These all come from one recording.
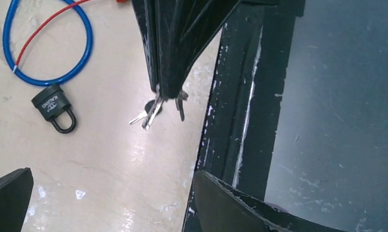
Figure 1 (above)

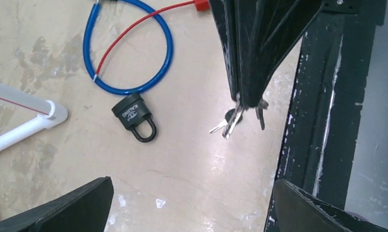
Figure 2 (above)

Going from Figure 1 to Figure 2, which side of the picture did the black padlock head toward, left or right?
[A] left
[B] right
B
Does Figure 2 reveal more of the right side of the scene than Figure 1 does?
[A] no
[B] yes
A
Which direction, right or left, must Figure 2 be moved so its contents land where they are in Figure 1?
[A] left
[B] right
A
